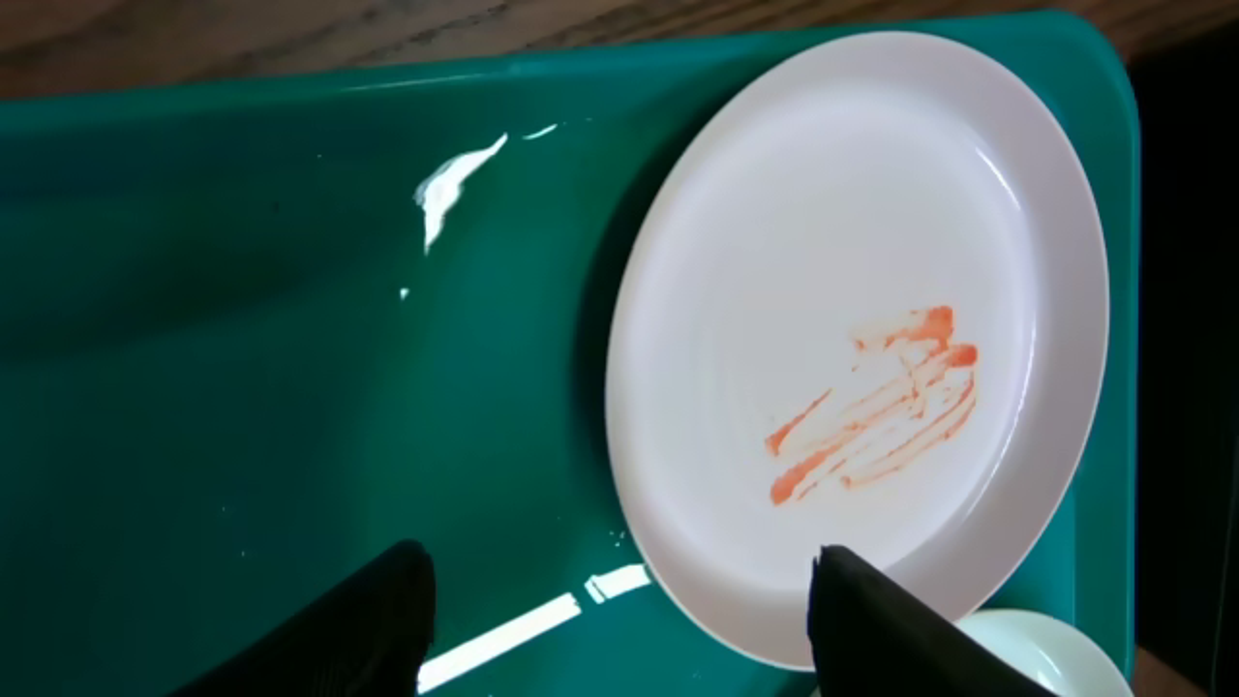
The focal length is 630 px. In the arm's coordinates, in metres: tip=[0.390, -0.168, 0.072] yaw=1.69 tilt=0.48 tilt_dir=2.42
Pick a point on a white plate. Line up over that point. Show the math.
White plate: at (872, 254)
Spot straight below the gripper: (512, 439)
Error right in the image ≈ 0.112 m
Error up in the image ≈ 0.050 m
Image right, in the arm's axes = (cos(yaw), sin(yaw)) = (cos(1.69), sin(1.69)) = (-0.119, 0.993)
Image up, in the arm's axes = (-sin(yaw), cos(yaw)) = (-0.993, -0.119)
Move = error right × image right + error up × image up = 0.112 × (-0.119, 0.993) + 0.050 × (-0.993, -0.119) = (-0.063, 0.105) m
New position = tip + move = (0.390, -0.168) + (-0.063, 0.105) = (0.327, -0.063) m
Length of the move = √((-0.063)² + 0.105²) = 0.122 m
Lined up to begin with (within 0.02 m)? 0.122 ≥ 0.02, so no
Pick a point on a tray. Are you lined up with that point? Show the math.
Tray: at (302, 390)
Spot straight below the gripper: (512, 439)
Error right in the image ≈ -0.048 m
Error up in the image ≈ 0.016 m
Image right, in the arm's axes = (cos(yaw), sin(yaw)) = (cos(1.69), sin(1.69)) = (-0.119, 0.993)
Image up, in the arm's axes = (-sin(yaw), cos(yaw)) = (-0.993, -0.119)
Move = error right × image right + error up × image up = -0.048 × (-0.119, 0.993) + 0.016 × (-0.993, -0.119) = (-0.010, -0.050) m
New position = tip + move = (0.390, -0.168) + (-0.010, -0.050) = (0.380, -0.218) m
Length of the move = √((-0.010)² + (-0.050)²) = 0.051 m
Lined up (within 0.02 m)? 0.051 ≥ 0.02, so no
